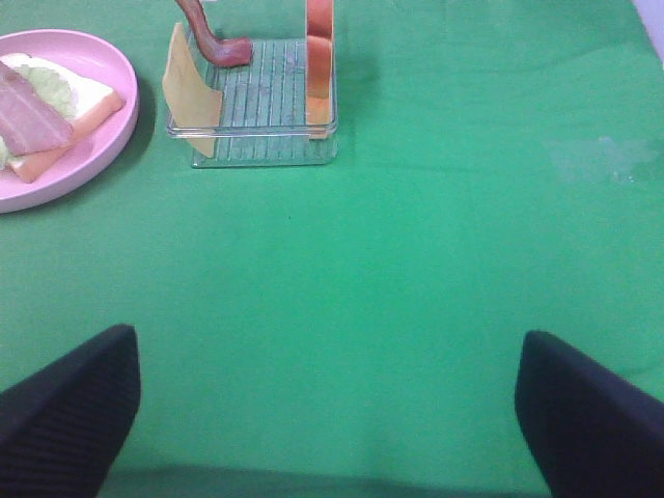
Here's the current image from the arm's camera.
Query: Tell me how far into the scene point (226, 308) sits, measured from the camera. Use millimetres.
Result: ~356 millimetres
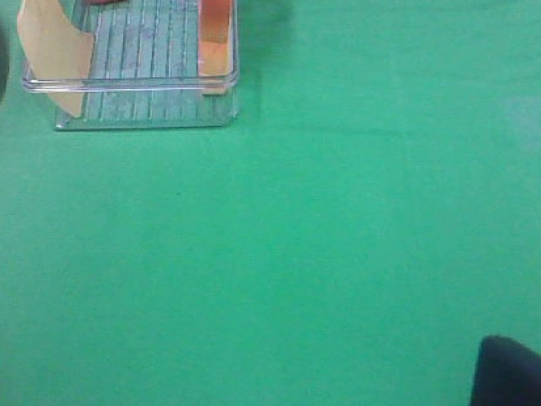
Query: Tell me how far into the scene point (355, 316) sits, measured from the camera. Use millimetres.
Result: ~353 millimetres
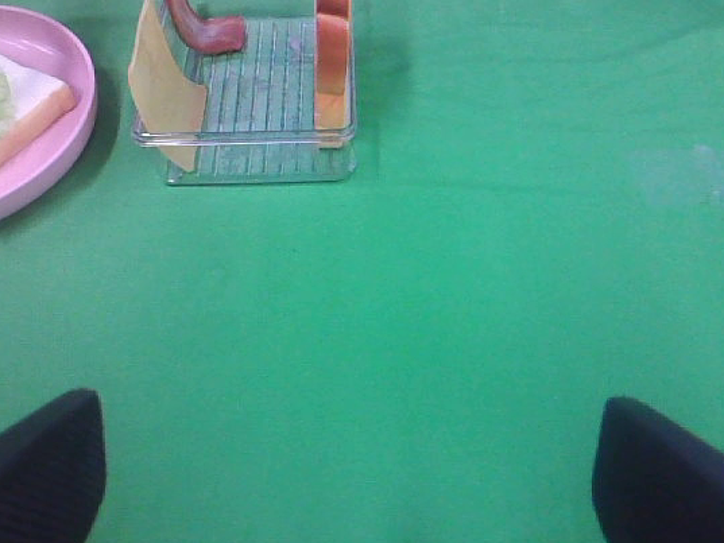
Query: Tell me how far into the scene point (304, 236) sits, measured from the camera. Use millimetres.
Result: ~403 millimetres
